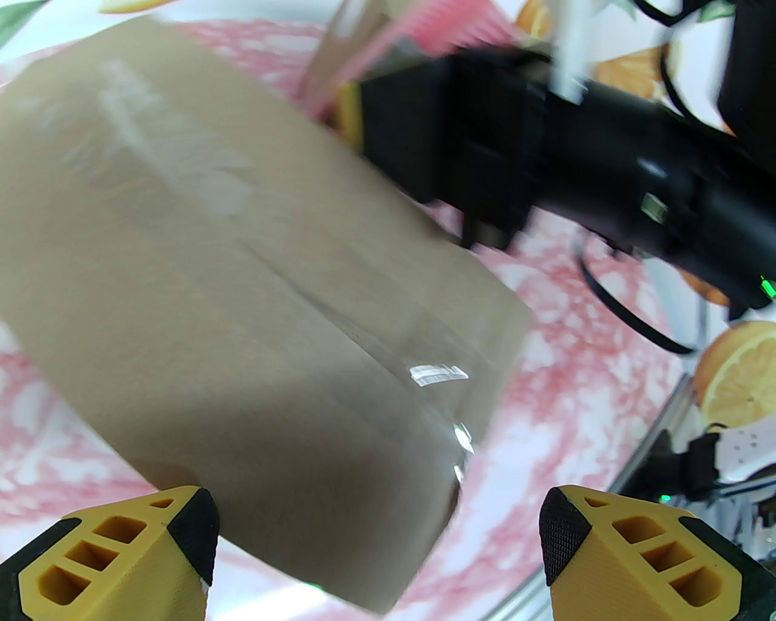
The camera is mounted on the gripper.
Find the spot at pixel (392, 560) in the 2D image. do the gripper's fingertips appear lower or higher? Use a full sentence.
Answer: The gripper's fingertips are higher in the 2D image.
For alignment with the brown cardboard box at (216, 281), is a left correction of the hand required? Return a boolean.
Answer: True
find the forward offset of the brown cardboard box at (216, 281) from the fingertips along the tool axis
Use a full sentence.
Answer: Depth-wise, along the approach, the brown cardboard box at (216, 281) lies in front of the fingers by 4.6 centimeters.
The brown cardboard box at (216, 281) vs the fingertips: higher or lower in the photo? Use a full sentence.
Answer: The brown cardboard box at (216, 281) is higher in the photo.
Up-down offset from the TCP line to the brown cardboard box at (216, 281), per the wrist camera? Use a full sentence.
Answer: The vertical component of the brown cardboard box at (216, 281)'s offset from the gripper axis, in the wrist image, is 3.9 centimeters up.
